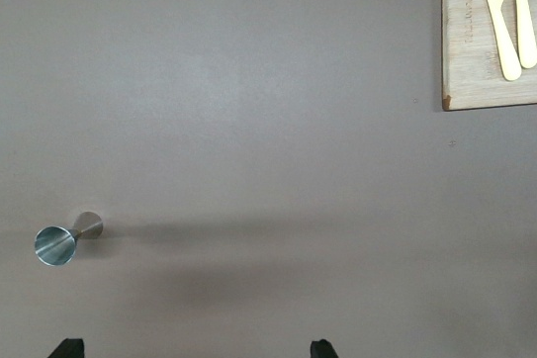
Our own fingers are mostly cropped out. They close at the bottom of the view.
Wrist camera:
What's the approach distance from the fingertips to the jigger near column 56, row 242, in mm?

287 millimeters.

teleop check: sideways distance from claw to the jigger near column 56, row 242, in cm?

Left: 18.8 centimeters.

